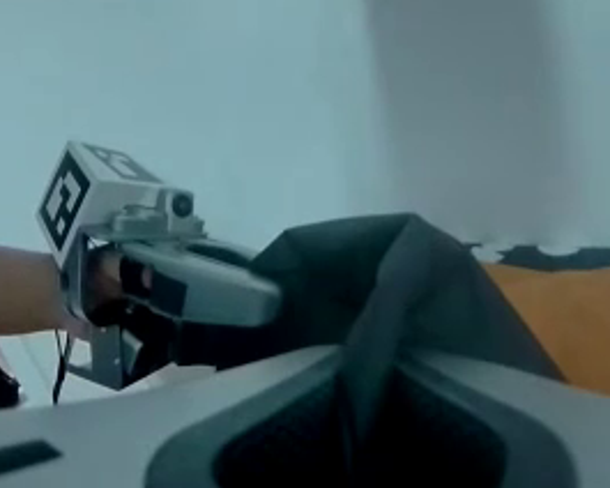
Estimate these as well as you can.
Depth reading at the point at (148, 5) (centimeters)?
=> 110.8 cm
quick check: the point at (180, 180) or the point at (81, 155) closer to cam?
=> the point at (81, 155)
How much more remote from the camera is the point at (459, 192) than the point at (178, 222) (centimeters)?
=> 9.7 cm
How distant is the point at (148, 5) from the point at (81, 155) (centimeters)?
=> 130.5 cm
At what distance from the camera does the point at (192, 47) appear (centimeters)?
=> 91.5 cm
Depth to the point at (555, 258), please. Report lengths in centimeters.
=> 26.0 cm
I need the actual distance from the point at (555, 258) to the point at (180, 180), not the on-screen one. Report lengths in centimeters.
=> 118.9 cm
